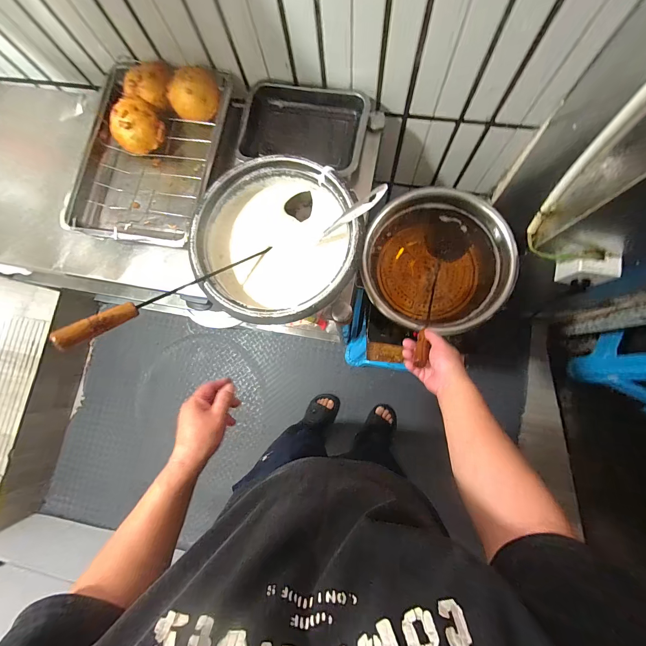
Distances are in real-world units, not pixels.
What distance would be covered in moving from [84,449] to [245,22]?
164.7cm

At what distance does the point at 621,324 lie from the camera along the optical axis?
3.061 feet

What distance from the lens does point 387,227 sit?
759 mm

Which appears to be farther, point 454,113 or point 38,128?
point 38,128

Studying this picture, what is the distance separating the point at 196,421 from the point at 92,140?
638 mm

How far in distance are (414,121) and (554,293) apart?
845 millimetres

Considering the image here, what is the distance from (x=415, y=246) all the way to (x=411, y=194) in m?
0.124

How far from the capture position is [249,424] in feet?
4.359

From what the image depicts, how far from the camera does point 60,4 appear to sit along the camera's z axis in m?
0.583

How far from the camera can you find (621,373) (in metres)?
1.142

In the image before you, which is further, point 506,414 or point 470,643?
point 506,414

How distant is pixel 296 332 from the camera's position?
1345mm

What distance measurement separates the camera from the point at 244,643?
0.616 feet

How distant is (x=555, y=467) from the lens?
117.5 centimetres

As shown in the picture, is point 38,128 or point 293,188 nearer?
point 293,188

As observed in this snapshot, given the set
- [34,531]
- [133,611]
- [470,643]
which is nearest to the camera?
[470,643]

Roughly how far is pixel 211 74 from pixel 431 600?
2.857ft

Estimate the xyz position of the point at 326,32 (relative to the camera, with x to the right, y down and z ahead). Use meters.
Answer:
(0.007, -0.507, 0.534)

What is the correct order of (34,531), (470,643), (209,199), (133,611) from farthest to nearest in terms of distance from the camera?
(34,531) → (209,199) → (133,611) → (470,643)

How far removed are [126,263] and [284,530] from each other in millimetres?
605

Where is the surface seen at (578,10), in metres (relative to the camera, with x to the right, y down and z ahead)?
(0.366, -0.449, 0.439)

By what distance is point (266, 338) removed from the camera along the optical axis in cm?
134.5

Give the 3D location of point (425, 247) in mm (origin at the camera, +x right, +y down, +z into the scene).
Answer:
(258, -189, 766)
